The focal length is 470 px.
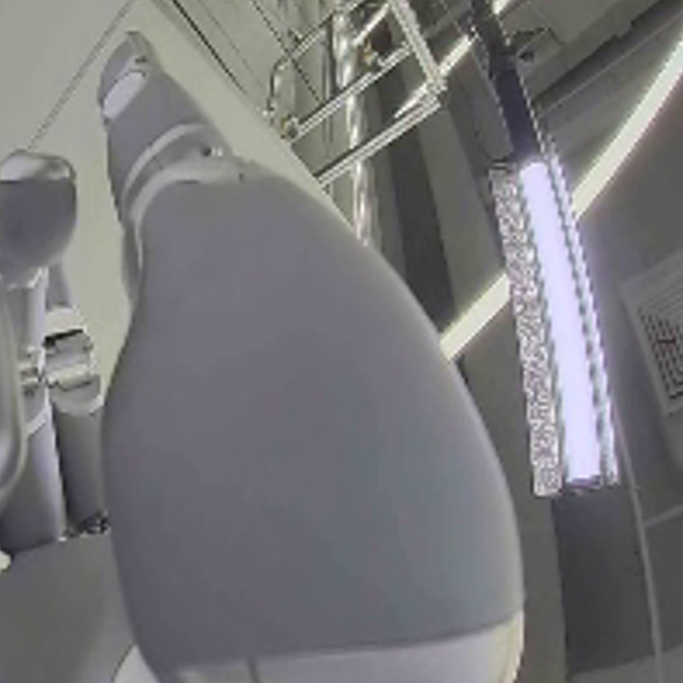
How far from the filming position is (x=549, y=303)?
667 millimetres

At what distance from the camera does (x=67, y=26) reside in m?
0.987

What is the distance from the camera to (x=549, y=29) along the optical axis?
10.625 feet

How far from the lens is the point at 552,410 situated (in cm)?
63.7

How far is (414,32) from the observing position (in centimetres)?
137.5

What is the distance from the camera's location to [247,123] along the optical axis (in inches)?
51.51
